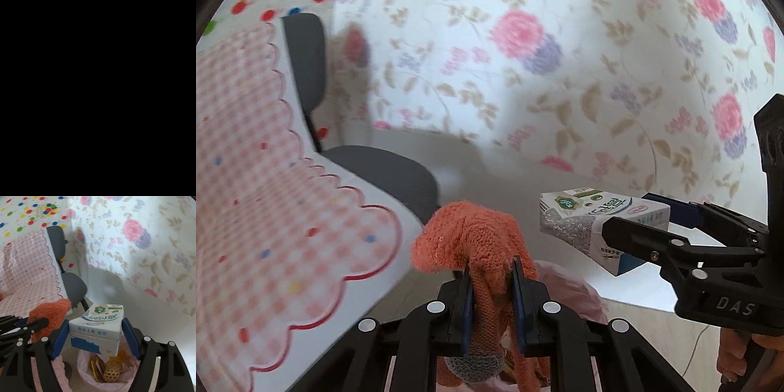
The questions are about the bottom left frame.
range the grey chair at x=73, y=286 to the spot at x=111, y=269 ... 284mm.
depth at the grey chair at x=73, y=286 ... 361mm.
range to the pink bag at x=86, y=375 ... 241mm.
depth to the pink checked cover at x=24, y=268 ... 444mm.
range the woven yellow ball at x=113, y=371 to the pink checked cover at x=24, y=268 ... 744mm.
